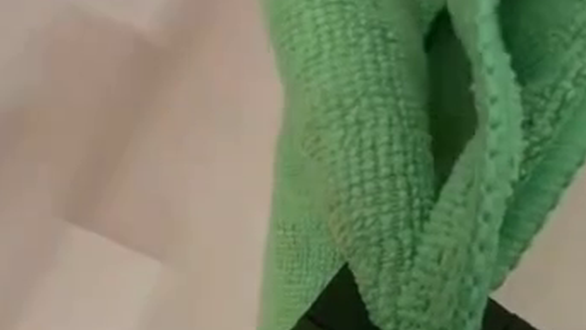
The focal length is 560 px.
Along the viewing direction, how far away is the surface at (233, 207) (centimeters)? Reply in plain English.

The z-distance from the camera to the surface at (233, 207) is 20.4 cm.

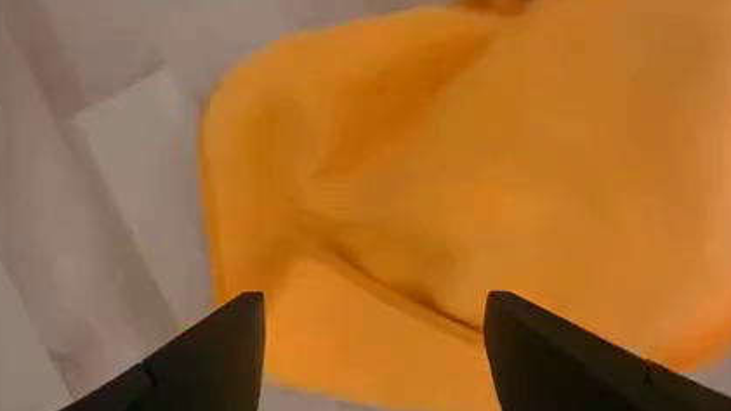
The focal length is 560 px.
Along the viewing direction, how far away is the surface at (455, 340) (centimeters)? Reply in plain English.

The z-distance from the camera to the surface at (455, 340) is 20.6 cm.

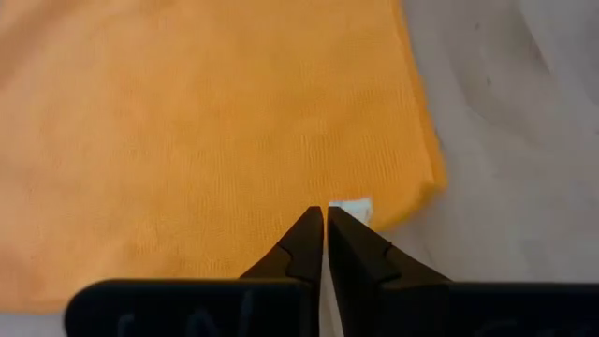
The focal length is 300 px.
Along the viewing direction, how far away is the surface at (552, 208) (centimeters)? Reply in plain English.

The z-distance from the camera to the surface at (552, 208) is 14.6 cm.

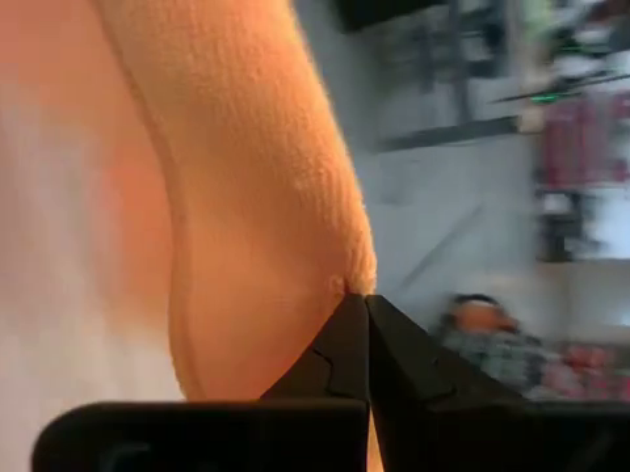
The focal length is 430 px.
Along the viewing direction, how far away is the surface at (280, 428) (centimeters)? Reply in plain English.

The z-distance from the camera to the surface at (280, 428) is 3.6 cm.

